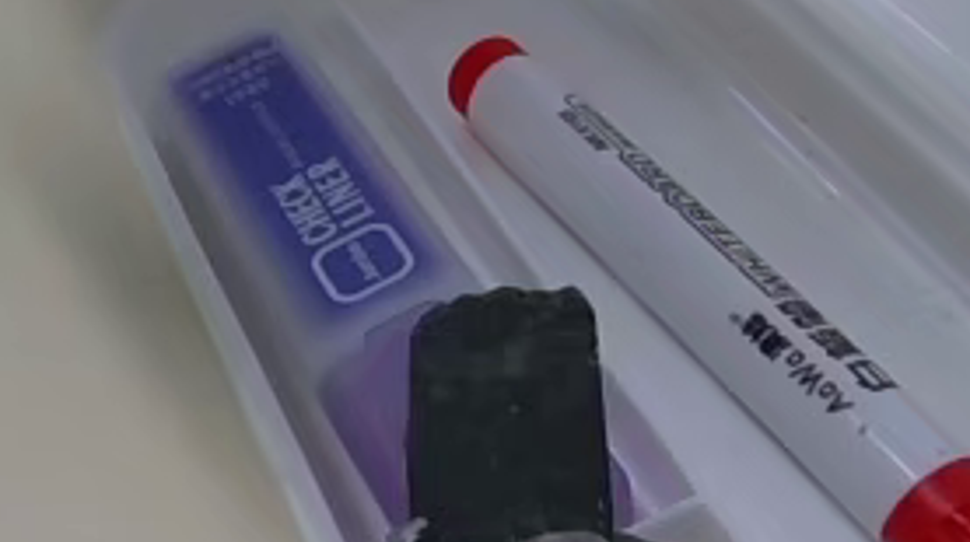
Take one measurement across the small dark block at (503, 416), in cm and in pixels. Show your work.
Real size ≈ 1.4 cm
Edge pixels: (409, 425), (604, 408)
Apparent size = √((604 − 409)² + (425 − 408)²) = 196 px
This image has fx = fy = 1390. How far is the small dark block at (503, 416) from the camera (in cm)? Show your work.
Depth = focal length × real size / apparent size = 1390 × 1.4 / 196 = 9.9 cm
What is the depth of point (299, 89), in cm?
20.2
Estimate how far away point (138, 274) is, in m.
0.210
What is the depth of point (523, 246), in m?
0.194
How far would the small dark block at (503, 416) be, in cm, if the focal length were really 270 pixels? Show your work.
Depth = focal length × real size / apparent size = 270 × 1.4 / 196 = 1.9 cm
